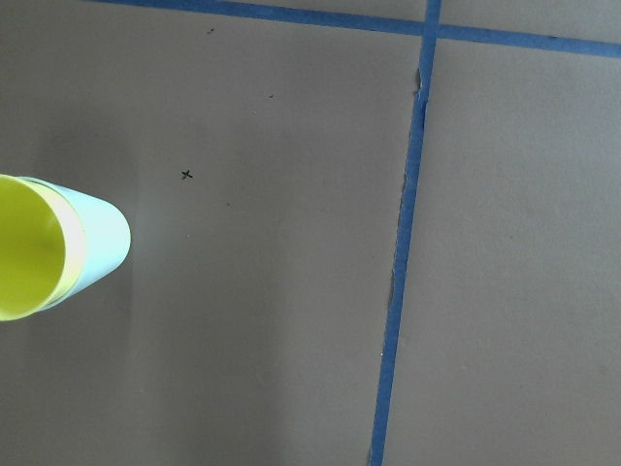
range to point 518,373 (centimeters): 33.6
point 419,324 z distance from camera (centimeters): 33.5
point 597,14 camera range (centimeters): 32.4
